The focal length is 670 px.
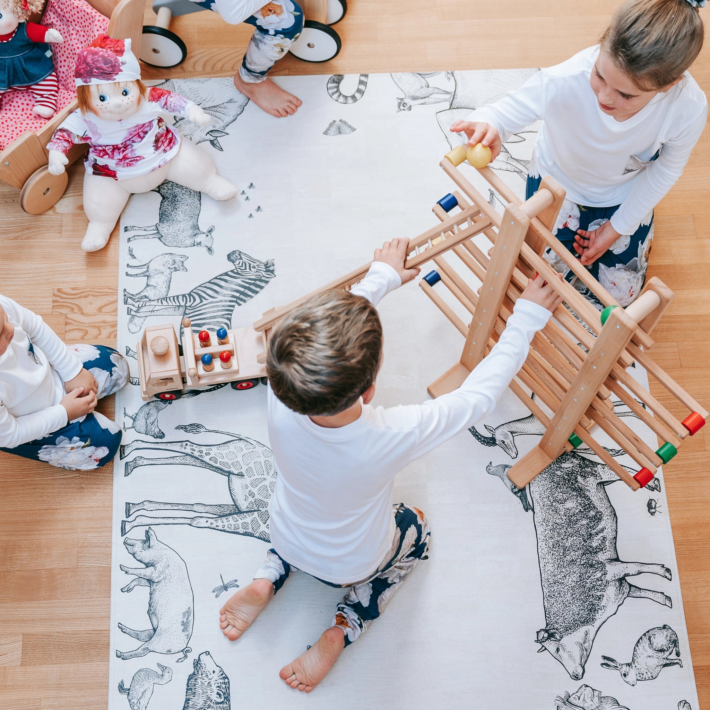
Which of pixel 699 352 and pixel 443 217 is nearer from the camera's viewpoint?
pixel 443 217

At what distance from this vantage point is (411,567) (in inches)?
51.7

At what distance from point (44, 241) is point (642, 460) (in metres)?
1.41

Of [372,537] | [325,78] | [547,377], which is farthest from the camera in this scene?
[325,78]

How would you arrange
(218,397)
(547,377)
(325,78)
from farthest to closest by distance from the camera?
(325,78) > (218,397) > (547,377)

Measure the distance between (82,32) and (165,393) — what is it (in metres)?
0.90

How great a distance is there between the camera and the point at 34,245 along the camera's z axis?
1616mm

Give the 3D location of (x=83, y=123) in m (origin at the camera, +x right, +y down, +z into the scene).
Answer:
(-0.61, -0.52, 1.50)

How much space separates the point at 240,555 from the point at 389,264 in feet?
2.23

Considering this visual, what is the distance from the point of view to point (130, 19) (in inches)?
58.8

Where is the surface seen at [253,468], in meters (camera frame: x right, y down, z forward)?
(-0.22, 0.24, 1.44)

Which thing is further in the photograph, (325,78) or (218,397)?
(325,78)

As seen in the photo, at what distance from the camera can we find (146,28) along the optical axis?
1648 mm

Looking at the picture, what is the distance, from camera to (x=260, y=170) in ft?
5.48

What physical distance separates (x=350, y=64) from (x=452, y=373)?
89 cm

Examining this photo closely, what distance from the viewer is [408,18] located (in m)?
1.79

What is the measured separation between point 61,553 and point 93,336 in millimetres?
481

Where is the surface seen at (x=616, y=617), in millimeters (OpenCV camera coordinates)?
(521, 523, 1332)

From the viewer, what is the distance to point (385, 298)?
1555 mm

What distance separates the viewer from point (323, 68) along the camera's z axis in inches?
69.3

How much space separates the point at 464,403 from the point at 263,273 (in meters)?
0.77

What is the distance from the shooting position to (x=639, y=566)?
1.37 m
